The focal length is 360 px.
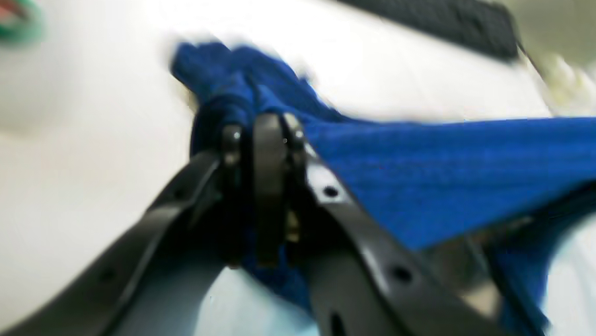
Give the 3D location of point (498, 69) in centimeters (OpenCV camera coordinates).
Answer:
(31.5, -15.6, 59.9)

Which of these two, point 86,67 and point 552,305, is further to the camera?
point 552,305

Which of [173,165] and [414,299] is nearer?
[414,299]

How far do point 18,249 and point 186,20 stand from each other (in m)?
0.292

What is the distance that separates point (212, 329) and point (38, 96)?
272 millimetres

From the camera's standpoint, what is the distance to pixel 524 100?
59.4cm

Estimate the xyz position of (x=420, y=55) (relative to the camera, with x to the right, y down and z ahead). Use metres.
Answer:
(0.180, -0.169, 0.553)

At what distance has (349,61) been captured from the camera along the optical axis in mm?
501

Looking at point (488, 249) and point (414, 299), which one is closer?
point (414, 299)

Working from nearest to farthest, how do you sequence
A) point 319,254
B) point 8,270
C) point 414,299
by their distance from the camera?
point 414,299 → point 319,254 → point 8,270

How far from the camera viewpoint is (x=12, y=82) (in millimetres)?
311

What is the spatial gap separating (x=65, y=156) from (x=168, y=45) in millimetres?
163

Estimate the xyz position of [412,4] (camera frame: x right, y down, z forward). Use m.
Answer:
(0.181, -0.261, 0.588)

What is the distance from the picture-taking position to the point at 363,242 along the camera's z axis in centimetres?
7.1

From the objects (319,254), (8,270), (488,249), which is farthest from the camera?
(488,249)

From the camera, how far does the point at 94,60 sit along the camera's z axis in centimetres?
34.6

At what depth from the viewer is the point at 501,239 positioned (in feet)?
1.437

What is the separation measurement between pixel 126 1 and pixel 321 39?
0.253 meters

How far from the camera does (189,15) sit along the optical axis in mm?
409

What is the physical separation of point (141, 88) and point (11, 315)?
0.226 meters

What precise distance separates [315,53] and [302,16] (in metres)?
0.062

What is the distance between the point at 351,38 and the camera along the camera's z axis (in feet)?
1.698

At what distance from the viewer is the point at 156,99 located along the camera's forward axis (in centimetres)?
35.5
